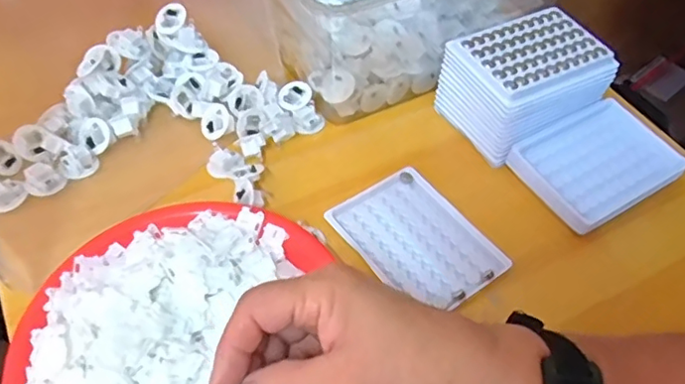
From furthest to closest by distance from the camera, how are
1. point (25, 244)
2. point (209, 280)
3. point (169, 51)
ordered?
point (169, 51), point (25, 244), point (209, 280)

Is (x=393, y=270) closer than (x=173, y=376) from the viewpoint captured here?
No

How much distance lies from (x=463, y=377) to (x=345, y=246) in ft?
0.72

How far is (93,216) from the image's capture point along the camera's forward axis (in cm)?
48.8

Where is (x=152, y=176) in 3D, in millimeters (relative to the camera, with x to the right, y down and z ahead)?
(-168, -14, 514)

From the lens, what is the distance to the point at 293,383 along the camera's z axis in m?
0.26

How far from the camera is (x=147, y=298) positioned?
40.6 centimetres

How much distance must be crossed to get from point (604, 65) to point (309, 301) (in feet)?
1.26

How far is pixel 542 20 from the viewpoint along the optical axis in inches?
21.03

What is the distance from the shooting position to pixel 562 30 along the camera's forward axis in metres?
0.53

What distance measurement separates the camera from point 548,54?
0.51m

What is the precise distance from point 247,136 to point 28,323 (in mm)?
225

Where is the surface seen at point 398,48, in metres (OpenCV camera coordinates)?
(0.052, -0.132, 0.532)

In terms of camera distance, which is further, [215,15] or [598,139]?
[215,15]

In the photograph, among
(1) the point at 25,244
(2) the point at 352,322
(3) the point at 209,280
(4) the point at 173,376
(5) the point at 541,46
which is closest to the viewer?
(2) the point at 352,322

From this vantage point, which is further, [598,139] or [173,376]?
[598,139]

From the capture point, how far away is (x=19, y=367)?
0.38 meters

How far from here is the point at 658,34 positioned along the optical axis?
4.487 feet

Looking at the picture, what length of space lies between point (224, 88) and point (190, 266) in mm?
193

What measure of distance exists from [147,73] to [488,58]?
0.32 metres

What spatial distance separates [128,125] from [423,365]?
14.83 inches

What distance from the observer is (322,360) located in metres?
0.26

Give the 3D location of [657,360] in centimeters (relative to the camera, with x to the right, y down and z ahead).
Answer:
(17.0, 9.1, 30.5)
